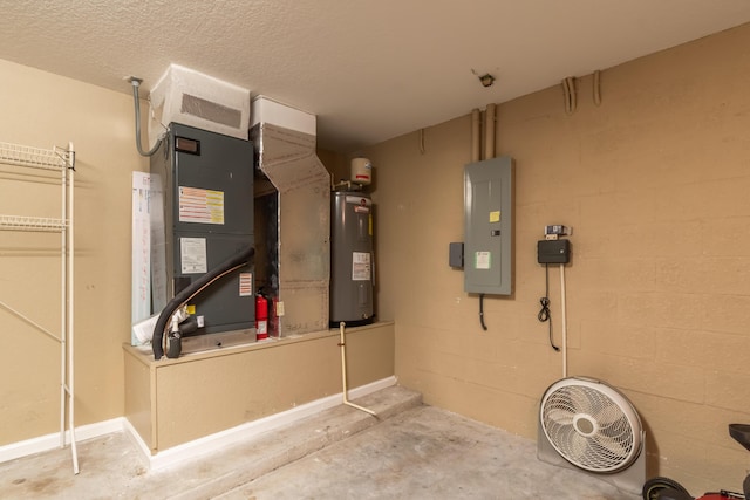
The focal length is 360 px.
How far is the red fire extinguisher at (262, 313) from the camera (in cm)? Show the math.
Opposite edges: (261, 293), (261, 339)
True size ≈ 35.2 cm
Size in the image = 339 - 293 = 46 px
Distance = focal length · true size / size in the image = 360 · 35.2 / 46 = 275.5 cm
